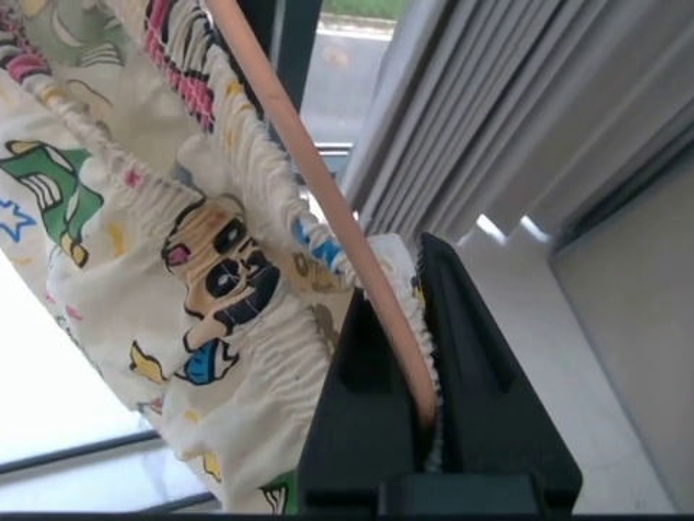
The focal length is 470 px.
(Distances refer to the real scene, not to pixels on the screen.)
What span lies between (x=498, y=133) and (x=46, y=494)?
45.29 inches

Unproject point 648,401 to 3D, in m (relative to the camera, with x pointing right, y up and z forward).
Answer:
(0.875, -0.409, 1.305)

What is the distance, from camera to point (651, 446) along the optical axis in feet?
4.261

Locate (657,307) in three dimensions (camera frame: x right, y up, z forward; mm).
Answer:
(880, -133, 1278)

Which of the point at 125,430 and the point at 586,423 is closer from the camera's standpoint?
the point at 125,430

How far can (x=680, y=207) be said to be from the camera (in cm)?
123.1

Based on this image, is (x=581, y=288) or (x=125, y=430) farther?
(x=581, y=288)

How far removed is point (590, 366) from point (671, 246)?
42.8 cm

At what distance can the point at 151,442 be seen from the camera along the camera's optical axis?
889 millimetres

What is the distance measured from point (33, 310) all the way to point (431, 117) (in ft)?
2.886

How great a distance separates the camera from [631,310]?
4.406ft

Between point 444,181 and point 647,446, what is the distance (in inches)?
38.43

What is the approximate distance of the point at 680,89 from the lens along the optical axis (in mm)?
1093

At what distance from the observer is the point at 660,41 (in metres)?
0.974

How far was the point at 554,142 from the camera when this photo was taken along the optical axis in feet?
4.023

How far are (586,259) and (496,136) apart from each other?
0.629 m

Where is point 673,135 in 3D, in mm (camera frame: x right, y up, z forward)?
(903, 347, 1242)

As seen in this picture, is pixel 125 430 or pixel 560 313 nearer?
pixel 125 430

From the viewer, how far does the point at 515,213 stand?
146.1 centimetres

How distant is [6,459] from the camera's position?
2.620ft

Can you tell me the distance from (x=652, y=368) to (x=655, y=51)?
2.795ft
